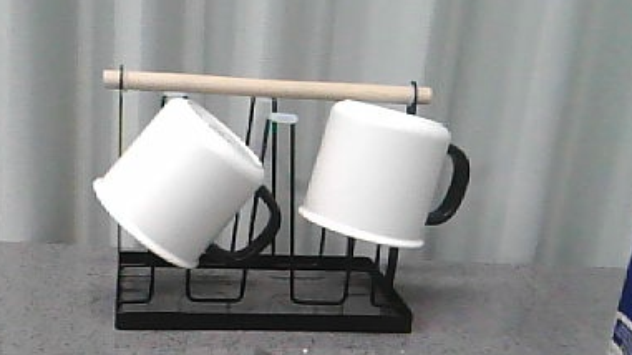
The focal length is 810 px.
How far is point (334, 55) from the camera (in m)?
0.748
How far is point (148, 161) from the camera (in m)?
0.541
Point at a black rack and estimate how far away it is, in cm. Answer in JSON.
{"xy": [281, 291], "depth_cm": 68.0}
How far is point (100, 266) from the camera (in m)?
0.717
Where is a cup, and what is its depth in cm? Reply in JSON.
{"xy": [380, 161], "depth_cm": 54.8}
